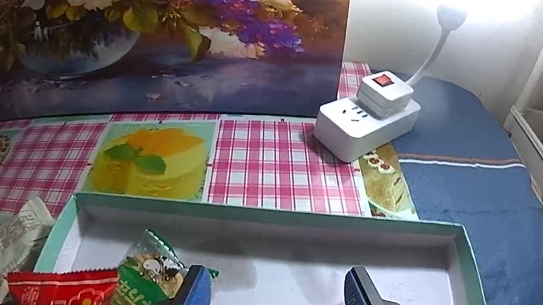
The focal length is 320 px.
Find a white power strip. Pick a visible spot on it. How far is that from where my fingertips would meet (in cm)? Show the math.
Where the fingertips would meet: pixel (276, 276), depth ≈ 12.9 cm
White power strip: pixel (356, 125), depth ≈ 26.4 cm
Forward = object depth - fingertip depth = 26.4 - 12.9 = 13.5 cm
Right of the fingertips ≈ 7.0 cm
Down from the fingertips ≈ -9.1 cm
Straight-line distance = √(forward² + right² + down²) = √(13.5² + 7.0² + (-9.1)²) = 17.7 cm
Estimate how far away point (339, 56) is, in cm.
27.7
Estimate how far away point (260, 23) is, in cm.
25.9
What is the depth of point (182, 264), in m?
0.193
